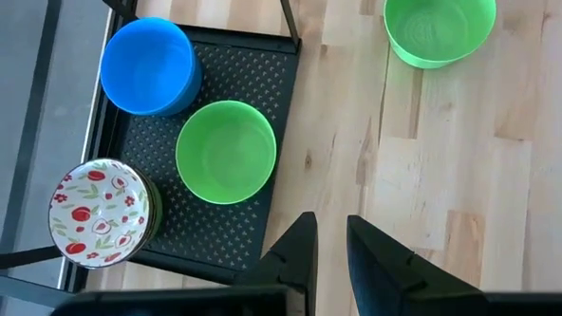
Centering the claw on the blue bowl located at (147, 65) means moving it 8.7 inches to the left and 2.1 inches up.
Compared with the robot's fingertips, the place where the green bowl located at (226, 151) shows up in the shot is higher.
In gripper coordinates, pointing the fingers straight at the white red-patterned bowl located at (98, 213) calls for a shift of 10.6 inches to the left and 4.7 inches down.
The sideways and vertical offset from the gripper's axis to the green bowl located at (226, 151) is 4.4 inches to the left and 2.0 inches down.
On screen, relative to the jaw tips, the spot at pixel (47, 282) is lower.
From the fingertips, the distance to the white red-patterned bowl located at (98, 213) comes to 14.9 inches.
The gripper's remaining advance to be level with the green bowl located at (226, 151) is 10.9 inches.
